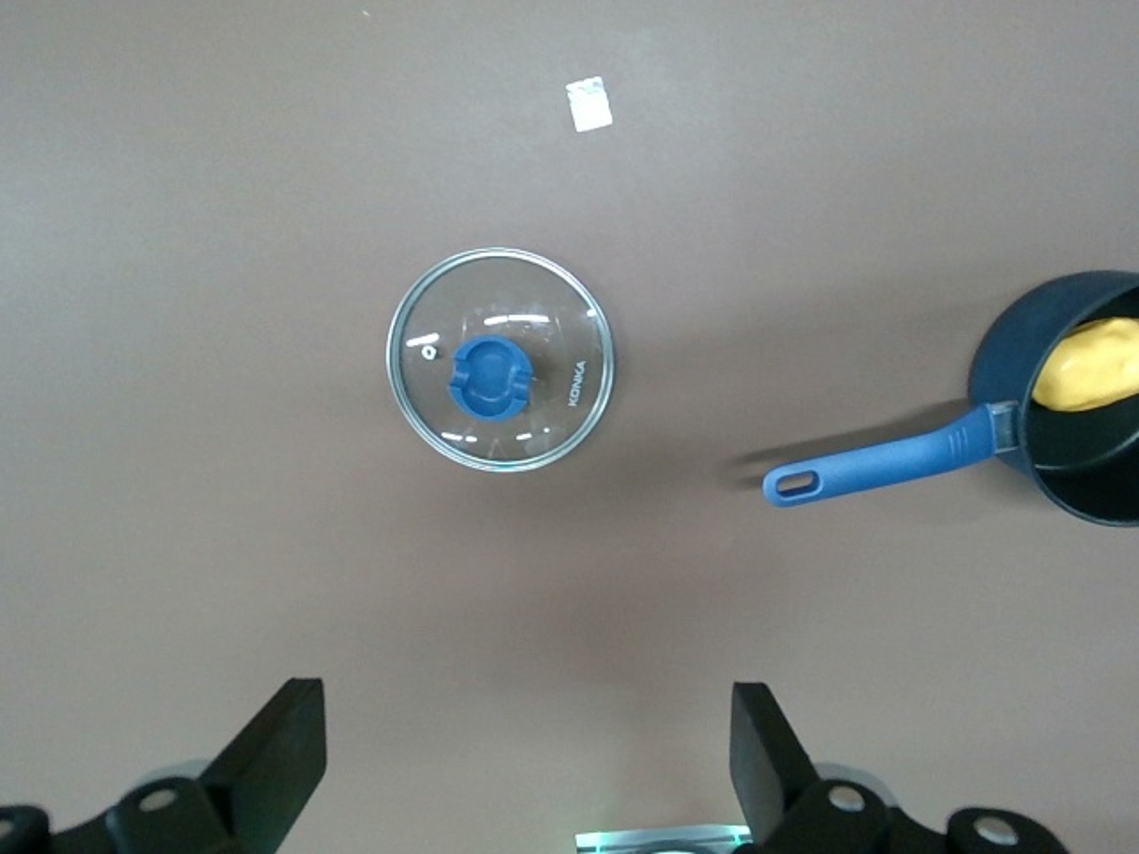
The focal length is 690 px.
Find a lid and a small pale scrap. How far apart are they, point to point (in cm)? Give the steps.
Lid: at (502, 358), depth ≈ 48.0 cm
Small pale scrap: at (589, 105), depth ≈ 47.5 cm
Difference in the image plane ≈ 18.5 cm
Depth difference = 48.0 - 47.5 = 0.5 cm
Distance = √(difference in the image plane² + depth difference²) = √(18.5² + 0.5²) = 18.5 cm
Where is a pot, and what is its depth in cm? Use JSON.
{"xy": [1072, 418], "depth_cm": 52.6}
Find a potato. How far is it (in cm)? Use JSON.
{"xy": [1086, 365], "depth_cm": 48.2}
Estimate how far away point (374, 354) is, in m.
0.531
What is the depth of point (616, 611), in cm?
58.9
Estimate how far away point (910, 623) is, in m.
0.583
